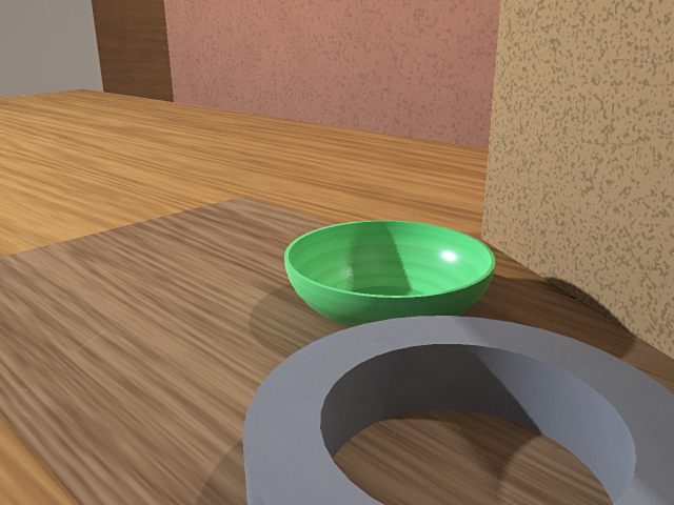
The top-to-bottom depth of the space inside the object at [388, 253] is 2.5 cm.
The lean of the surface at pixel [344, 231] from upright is 8 deg.
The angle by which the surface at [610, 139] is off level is 90 deg.
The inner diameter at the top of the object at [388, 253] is 8.2 cm.
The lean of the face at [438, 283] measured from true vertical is 53 deg.
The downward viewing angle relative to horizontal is 21 deg.
